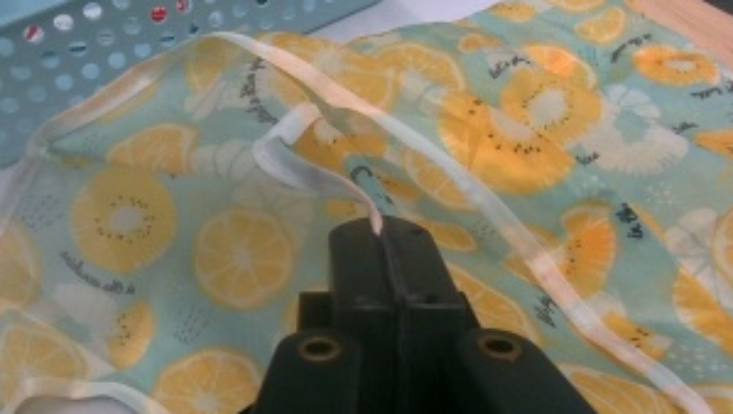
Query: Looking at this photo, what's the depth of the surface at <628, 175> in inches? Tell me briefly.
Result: Estimated at 9.5 in.
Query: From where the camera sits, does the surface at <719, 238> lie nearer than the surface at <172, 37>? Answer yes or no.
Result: Yes
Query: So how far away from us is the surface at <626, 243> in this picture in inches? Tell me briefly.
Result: The depth is 9.1 in.
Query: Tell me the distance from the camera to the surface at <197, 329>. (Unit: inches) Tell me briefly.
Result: 9.0 in, roughly.
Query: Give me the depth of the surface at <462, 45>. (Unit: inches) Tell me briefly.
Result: The surface at <462, 45> sits about 11.2 in away.
